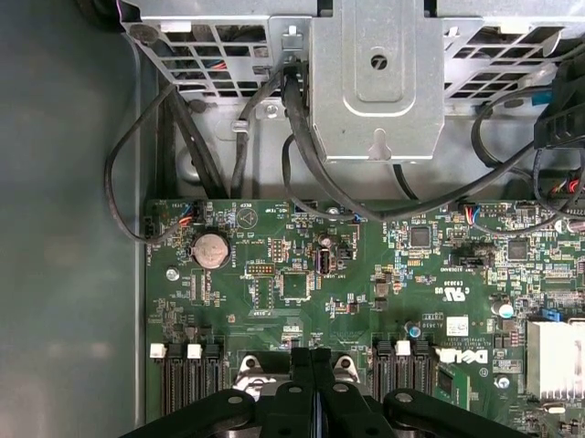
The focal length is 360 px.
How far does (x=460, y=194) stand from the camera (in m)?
0.203

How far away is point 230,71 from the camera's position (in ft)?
0.602

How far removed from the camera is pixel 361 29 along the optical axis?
0.132 metres

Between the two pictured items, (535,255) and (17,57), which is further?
(535,255)

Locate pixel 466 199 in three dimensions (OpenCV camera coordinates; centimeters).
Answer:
(10.9, -1.5, 22.3)

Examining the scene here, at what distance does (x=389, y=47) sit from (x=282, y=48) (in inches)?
1.87

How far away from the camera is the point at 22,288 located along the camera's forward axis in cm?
12.0

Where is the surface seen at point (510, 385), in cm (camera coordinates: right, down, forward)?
(13.1, 9.7, 21.3)

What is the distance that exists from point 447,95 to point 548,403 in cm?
19.2

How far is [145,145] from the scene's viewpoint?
0.213 m

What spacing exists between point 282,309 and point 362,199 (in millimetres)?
83

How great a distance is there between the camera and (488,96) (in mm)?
215

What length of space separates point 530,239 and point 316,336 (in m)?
0.140

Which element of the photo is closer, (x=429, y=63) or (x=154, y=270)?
(x=429, y=63)

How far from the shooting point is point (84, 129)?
0.156 m

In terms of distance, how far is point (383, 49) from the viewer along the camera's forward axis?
0.132 meters

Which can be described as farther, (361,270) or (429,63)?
(361,270)

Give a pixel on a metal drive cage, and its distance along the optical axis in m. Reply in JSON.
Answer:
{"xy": [376, 72], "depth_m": 0.132}
